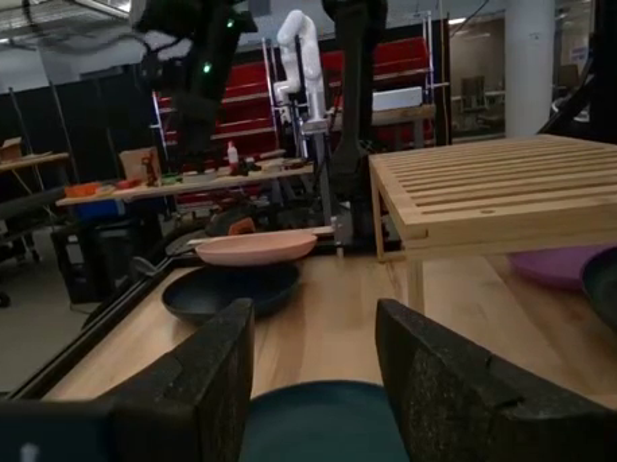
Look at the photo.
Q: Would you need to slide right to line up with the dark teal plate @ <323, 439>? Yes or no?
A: Yes
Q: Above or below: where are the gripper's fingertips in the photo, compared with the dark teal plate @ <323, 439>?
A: Above
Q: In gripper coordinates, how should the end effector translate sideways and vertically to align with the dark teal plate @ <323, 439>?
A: Right: 2.0 cm; down: 19.9 cm
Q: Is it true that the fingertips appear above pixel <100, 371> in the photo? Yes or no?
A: Yes
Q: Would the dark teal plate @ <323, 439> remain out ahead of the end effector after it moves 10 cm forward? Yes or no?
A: Yes
